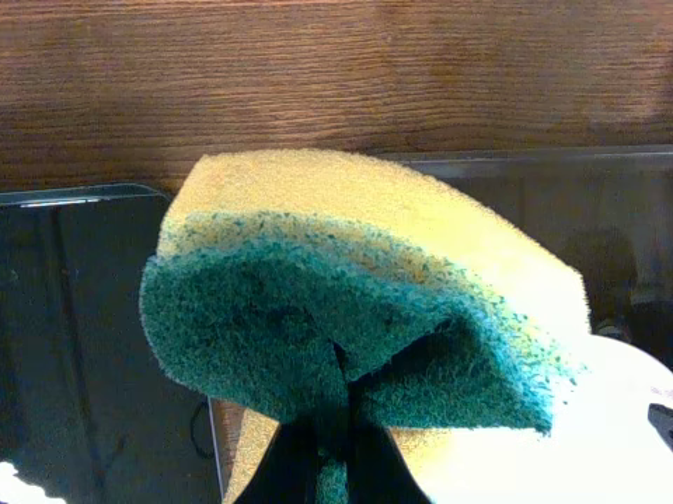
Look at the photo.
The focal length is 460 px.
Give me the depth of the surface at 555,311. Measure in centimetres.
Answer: 6.5 centimeters
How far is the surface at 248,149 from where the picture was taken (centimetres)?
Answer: 24.1 centimeters
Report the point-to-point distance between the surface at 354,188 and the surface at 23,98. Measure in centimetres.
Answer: 24.4 centimeters
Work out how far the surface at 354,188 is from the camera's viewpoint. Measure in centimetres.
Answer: 6.4 centimeters
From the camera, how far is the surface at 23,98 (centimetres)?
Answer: 23.1 centimeters
